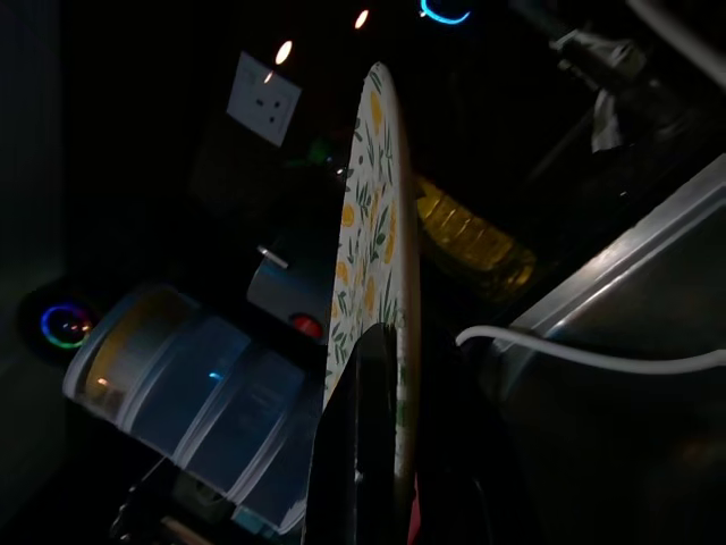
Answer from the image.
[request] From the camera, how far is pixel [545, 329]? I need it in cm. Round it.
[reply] 44 centimetres or so.
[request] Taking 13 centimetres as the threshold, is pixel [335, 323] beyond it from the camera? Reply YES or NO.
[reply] YES
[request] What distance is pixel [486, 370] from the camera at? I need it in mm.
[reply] About 473 millimetres.
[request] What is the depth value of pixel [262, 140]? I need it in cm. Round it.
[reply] 58 centimetres.
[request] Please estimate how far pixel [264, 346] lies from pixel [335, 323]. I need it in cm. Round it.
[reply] 51 centimetres
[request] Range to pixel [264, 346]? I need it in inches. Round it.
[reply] The camera is 28 inches from pixel [264, 346].
